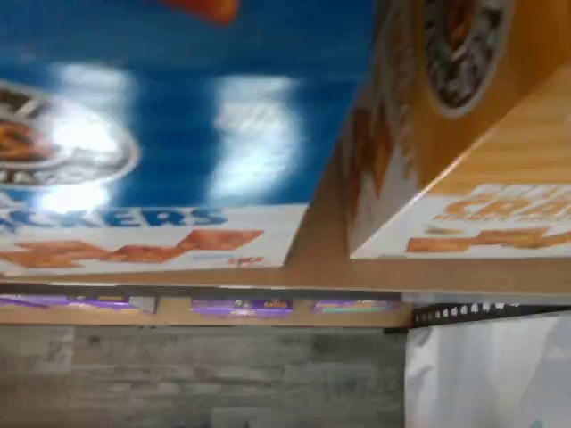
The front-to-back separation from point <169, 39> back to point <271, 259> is 18 cm.
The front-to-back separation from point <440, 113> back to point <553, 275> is 15 cm.
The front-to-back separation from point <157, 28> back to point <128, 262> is 16 cm.
